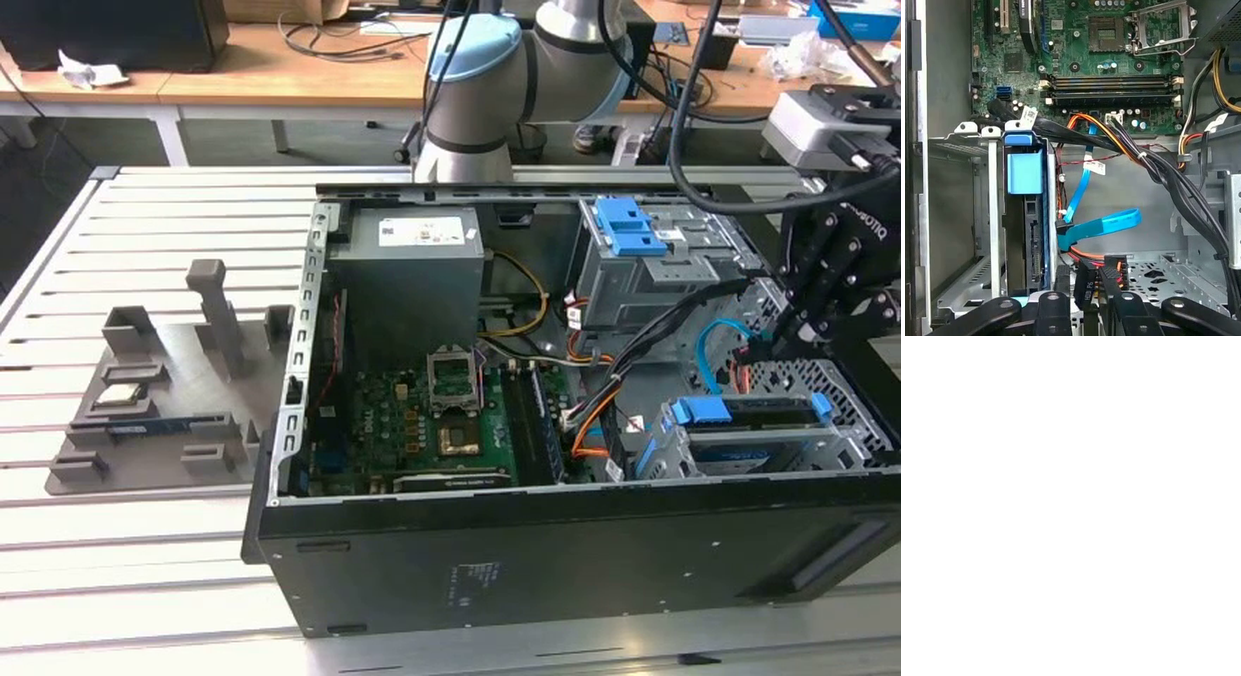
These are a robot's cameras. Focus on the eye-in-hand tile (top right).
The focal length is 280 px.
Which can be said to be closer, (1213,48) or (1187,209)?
(1187,209)

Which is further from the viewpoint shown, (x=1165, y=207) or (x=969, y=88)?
(x=1165, y=207)

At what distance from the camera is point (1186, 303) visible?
4.37 inches

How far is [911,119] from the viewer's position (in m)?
0.166

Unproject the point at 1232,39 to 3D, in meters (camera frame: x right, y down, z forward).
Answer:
(0.170, -0.137, 0.298)

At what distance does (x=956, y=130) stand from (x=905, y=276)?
93 mm

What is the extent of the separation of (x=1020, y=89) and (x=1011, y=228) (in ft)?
0.630

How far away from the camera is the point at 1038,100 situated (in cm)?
32.2

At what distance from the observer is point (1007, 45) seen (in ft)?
1.061

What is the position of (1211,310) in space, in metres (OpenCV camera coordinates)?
(0.052, 0.054, 0.105)

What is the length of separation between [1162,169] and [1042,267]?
0.471 ft

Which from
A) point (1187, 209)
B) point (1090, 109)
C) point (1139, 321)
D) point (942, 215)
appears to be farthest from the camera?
point (1090, 109)

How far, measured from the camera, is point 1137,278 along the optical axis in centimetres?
27.4

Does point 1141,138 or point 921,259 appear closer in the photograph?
point 921,259

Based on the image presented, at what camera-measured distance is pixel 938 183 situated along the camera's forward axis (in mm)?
236

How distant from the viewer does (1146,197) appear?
0.340m

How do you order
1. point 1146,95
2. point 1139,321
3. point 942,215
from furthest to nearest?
point 1146,95, point 942,215, point 1139,321

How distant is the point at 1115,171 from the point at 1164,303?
0.231 meters

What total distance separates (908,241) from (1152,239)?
26.5 cm

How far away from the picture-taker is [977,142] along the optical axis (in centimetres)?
19.5

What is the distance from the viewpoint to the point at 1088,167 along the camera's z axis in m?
0.272

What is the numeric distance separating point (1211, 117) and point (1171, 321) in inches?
11.27

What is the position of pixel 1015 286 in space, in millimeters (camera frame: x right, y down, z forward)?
(-38, 78, 182)
